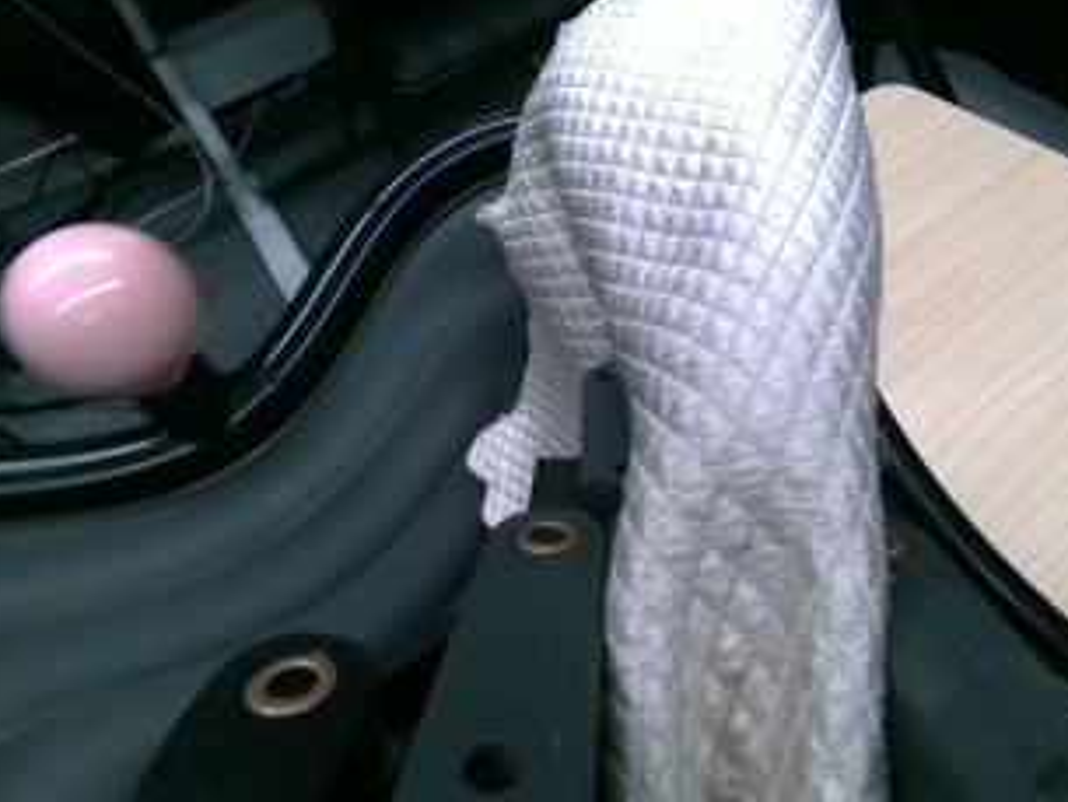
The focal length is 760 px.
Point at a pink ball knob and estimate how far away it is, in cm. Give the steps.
Position in the image: (96, 306)
Endpoints: (98, 222), (98, 393)
Size in pixels = 393 − 222 = 171 px
Physical size ≈ 3.1 cm
Depth = focal length × physical size ÷ size in pixels = 760 × 3.1 ÷ 171 = 13.8 cm
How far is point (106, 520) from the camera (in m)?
0.164
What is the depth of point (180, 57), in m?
1.344
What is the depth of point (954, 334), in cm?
41.7
